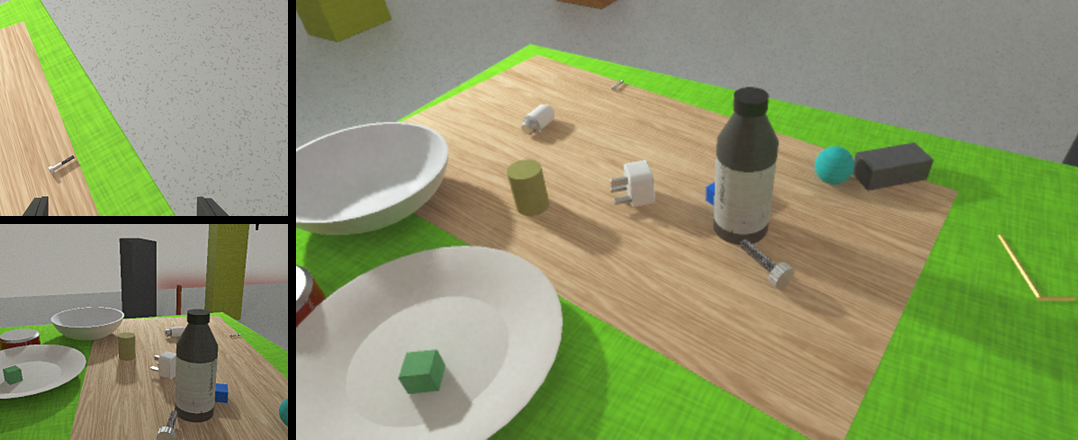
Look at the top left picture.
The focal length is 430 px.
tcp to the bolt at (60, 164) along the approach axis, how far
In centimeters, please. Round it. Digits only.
26

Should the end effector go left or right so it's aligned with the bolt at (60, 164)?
left

